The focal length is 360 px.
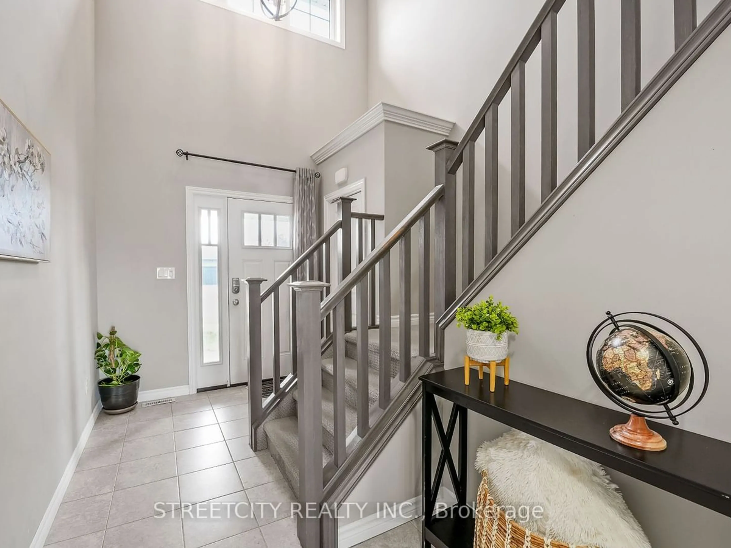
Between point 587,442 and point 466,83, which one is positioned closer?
point 587,442

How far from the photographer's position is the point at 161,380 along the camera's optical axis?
11.5 ft

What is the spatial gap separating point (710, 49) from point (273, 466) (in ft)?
9.15

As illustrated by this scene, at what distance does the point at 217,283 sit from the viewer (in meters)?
3.81

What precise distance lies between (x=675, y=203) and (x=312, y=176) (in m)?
3.51

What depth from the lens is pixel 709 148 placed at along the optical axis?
1099 mm

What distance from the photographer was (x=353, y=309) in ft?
11.9

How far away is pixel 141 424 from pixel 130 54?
350cm

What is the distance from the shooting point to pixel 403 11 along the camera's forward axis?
162 inches

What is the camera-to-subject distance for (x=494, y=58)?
3100 mm

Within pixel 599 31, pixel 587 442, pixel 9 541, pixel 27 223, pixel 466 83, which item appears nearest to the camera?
pixel 587 442

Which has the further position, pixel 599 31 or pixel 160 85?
pixel 160 85

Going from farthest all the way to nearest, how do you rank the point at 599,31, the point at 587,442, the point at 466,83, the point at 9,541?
the point at 466,83, the point at 599,31, the point at 9,541, the point at 587,442

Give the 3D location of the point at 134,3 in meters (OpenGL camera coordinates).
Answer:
(-2.30, 2.68, -3.42)

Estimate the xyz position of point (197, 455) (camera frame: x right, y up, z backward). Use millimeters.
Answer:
(-1180, -1267, -2428)

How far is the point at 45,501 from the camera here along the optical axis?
1690mm

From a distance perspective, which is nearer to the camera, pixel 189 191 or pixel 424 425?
pixel 424 425

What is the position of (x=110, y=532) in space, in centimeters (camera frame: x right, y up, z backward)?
(-127, -128, -170)

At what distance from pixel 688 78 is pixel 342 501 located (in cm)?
200

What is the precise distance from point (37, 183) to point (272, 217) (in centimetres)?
246

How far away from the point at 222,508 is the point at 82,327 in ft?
5.94

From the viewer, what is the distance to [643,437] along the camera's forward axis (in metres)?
1.04

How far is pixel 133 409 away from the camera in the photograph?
319 cm
